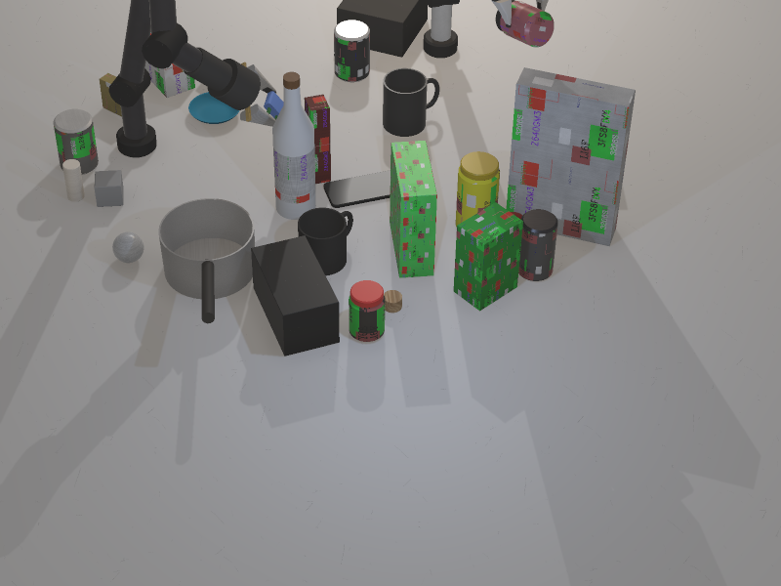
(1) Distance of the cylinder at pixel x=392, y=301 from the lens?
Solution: 286 cm
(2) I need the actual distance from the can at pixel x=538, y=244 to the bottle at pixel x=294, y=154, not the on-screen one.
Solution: 47 cm
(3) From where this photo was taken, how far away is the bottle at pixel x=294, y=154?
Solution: 295 cm
